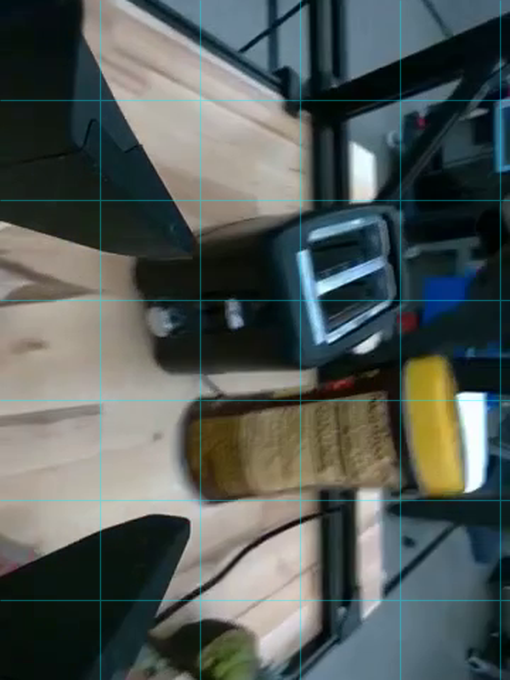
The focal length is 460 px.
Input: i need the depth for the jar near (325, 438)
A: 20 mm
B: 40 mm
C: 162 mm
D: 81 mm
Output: C
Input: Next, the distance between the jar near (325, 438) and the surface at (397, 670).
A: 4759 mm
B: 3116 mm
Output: B
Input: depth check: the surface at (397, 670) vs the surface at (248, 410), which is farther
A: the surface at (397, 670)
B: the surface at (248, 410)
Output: A
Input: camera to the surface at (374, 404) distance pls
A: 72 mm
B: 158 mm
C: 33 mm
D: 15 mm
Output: B
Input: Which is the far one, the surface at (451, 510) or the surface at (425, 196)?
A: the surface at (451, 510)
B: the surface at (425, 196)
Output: B
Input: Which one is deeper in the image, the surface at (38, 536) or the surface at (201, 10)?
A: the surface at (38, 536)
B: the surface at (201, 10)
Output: B
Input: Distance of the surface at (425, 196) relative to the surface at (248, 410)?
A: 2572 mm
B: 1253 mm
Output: A
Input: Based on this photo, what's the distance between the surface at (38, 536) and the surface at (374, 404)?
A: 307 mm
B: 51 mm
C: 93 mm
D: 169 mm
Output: A
